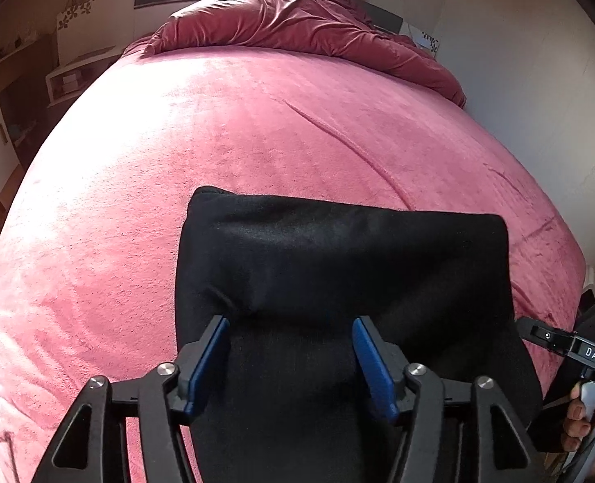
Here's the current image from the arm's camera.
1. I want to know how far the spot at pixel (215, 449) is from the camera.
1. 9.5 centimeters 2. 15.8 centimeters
1
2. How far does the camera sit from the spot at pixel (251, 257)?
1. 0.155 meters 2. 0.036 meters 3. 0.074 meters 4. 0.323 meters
1
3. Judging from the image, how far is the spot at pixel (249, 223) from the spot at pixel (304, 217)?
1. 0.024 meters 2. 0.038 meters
2
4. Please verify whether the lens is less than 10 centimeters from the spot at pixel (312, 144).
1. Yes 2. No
2
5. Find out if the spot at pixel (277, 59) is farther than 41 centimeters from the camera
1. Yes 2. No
1
